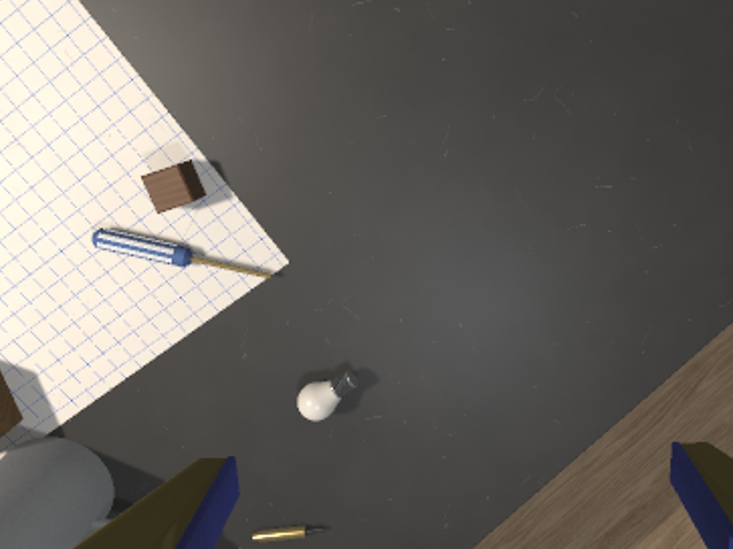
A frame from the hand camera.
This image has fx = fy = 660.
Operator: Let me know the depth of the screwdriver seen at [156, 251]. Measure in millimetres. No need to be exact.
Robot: 450 mm
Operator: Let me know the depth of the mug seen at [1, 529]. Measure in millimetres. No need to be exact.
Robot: 426 mm
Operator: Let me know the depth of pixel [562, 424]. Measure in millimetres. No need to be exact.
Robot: 471 mm
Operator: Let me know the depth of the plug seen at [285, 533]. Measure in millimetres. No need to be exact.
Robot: 511 mm
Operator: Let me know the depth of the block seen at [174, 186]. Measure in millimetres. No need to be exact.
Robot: 425 mm
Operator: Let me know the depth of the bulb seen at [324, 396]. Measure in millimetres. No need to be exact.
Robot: 459 mm
